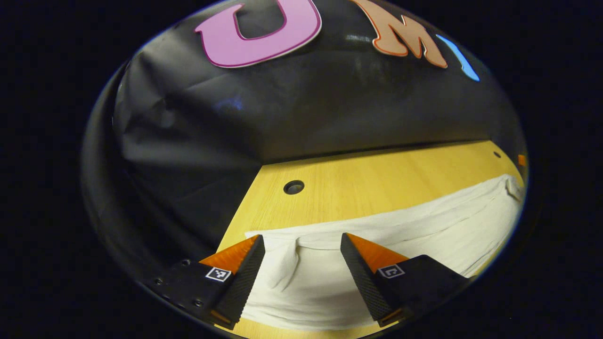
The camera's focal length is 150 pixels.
In this image, the depth of the point at 280,93 is roughly 22.5 cm.
The real-world distance between the point at 322,73 and the point at 377,72 is approximately 9.4 cm.
The direct distance between the point at 406,86 and the point at 299,101 works out to 20.2 cm.
